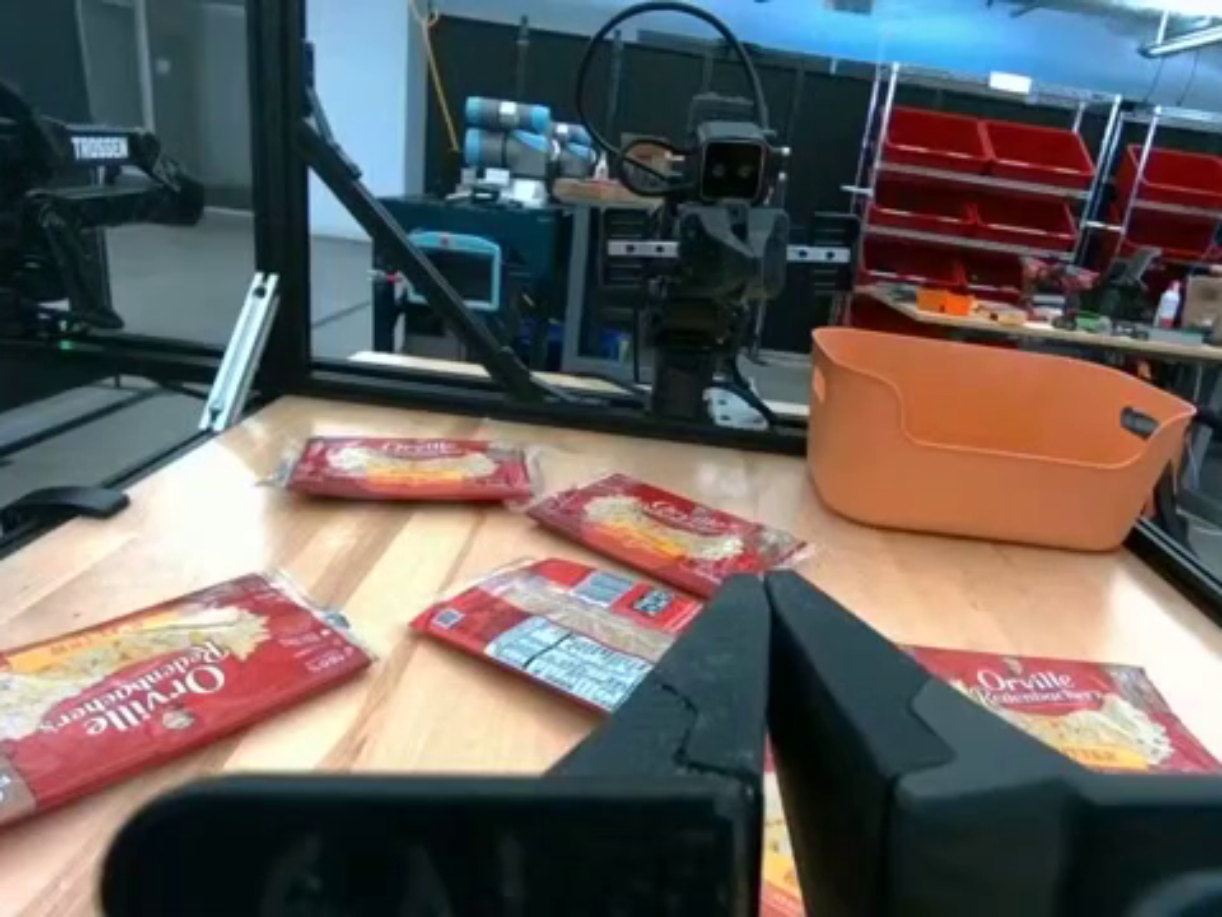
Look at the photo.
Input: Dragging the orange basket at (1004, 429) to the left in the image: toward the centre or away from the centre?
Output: toward the centre
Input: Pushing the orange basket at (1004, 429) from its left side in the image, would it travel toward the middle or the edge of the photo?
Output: the edge
